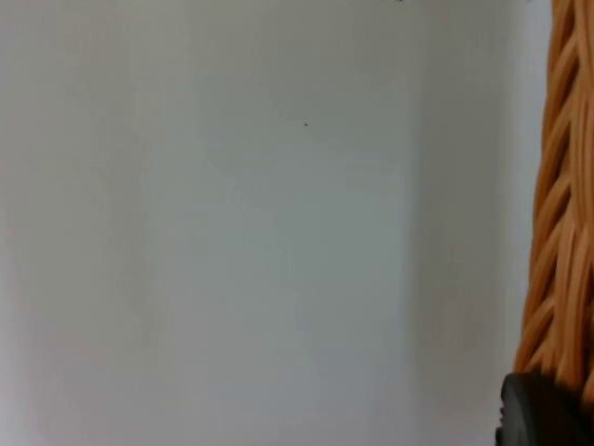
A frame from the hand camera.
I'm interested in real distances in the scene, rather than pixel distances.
Report the point-to-point distance between point (308, 160) and point (231, 15).
Approximately 6.1 cm.

Where along the depth axis is point (490, 258), counting from the camera?
About 31.0 cm.

Depth to point (166, 397), please.
That's 26.3 cm.

Please tell me the depth of point (334, 152) as seen from the camera.
That's 26.3 cm.

Report the point-to-point distance between point (475, 437) and point (421, 273).
About 10.4 cm, straight-line.

